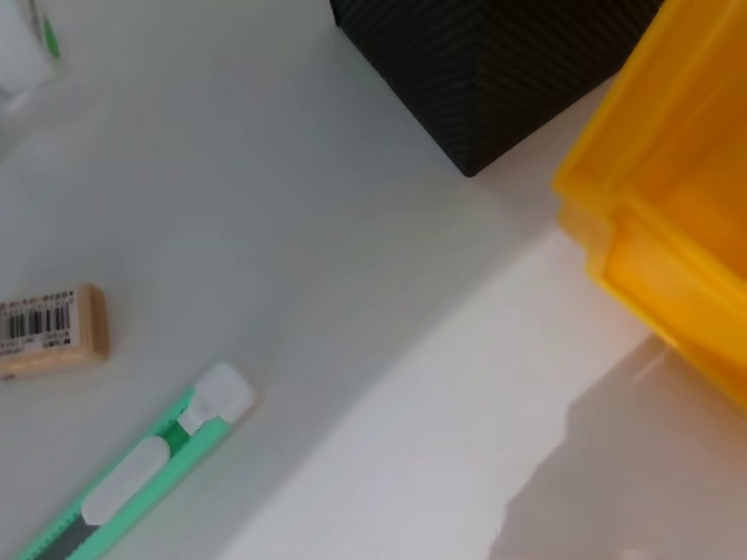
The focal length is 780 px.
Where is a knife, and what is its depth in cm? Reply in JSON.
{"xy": [125, 499], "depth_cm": 20.9}
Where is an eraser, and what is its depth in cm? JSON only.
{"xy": [48, 333], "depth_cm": 22.3}
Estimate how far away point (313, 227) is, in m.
0.236
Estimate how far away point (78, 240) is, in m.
0.245
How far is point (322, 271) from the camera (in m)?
0.231
